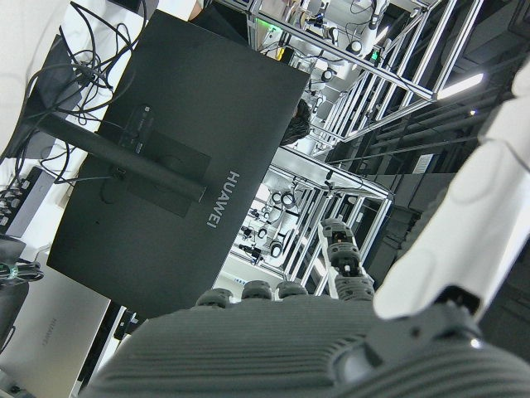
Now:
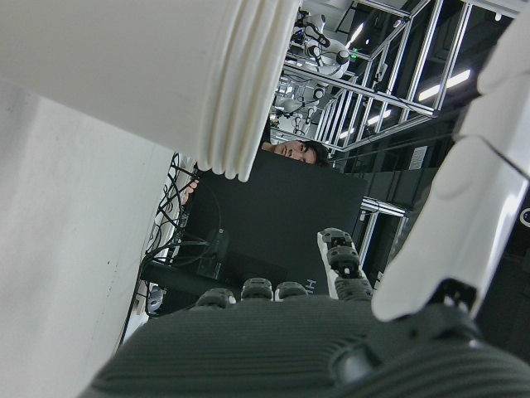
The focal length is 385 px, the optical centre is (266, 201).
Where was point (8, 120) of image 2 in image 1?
out of view
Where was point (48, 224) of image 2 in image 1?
out of view
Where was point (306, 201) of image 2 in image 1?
[241, 86]
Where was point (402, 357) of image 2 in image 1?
on the gripper
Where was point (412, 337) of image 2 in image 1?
on the gripper
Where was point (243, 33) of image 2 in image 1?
out of view
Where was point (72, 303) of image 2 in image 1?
out of view
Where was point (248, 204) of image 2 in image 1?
[179, 83]
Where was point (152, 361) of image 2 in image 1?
on the gripper
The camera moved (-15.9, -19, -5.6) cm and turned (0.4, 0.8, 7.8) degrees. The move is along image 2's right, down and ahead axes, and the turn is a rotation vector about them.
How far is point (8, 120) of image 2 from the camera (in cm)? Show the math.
Match in image 1: out of view, so can't triangulate
Estimated depth ≈ 19.2 cm
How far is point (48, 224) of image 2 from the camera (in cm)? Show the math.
Match in image 1: out of view, so can't triangulate
Estimated depth ≈ 26.2 cm
